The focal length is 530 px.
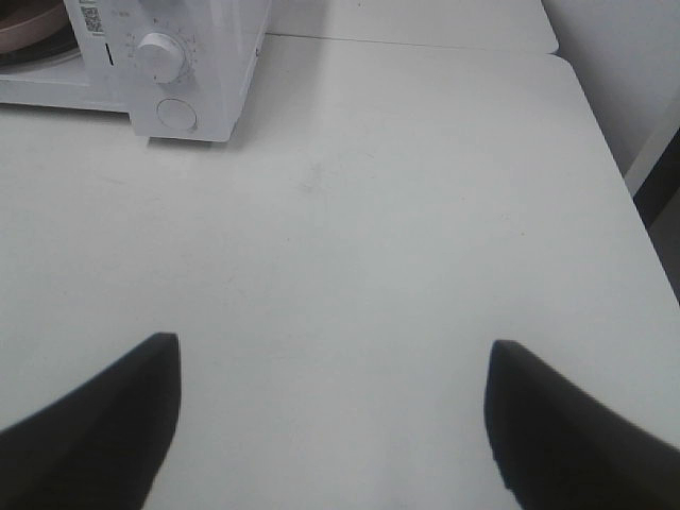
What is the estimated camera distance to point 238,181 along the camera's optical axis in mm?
502

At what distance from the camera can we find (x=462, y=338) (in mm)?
396

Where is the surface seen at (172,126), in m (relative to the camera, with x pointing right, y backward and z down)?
(-0.159, -0.506, -0.103)

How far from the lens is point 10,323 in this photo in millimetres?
393

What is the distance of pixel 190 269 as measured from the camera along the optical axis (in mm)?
431

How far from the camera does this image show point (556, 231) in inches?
18.65

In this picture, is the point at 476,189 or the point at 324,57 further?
the point at 324,57

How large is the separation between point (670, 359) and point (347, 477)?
0.828 feet

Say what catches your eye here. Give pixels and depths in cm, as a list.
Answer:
- pink plate (27, 27): 51.8 cm

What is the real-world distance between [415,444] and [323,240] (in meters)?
0.18

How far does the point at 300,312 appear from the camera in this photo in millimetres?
406

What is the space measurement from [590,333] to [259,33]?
468mm

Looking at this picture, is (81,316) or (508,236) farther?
(508,236)

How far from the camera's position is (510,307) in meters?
0.42

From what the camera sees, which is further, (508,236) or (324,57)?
(324,57)

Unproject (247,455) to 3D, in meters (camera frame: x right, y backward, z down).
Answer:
(-0.059, -0.335, 0.138)

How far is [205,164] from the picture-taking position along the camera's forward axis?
0.52 m

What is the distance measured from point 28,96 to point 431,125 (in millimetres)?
400
